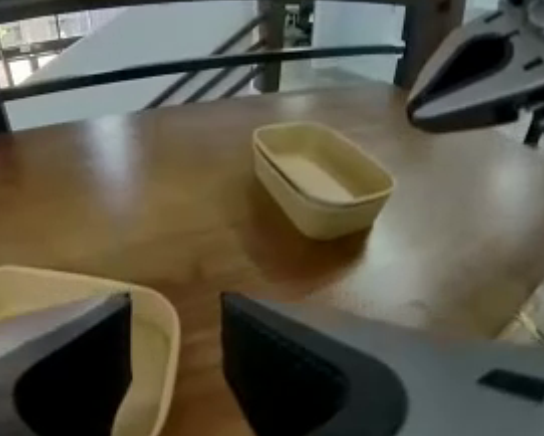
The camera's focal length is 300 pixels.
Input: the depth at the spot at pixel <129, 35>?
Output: 68.8 in
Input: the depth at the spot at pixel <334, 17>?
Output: 142.7 in
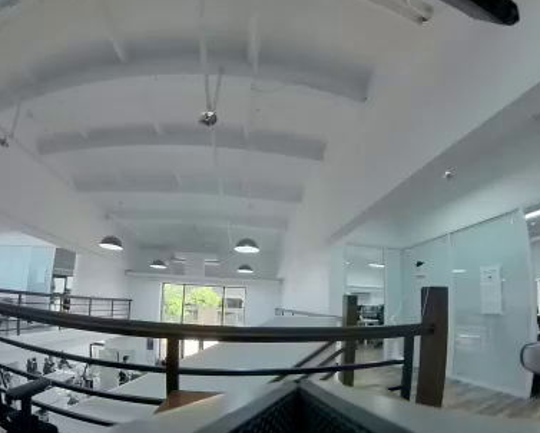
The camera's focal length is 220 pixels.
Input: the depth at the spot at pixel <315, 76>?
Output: 107.4 in
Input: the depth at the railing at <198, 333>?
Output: 37.5 in
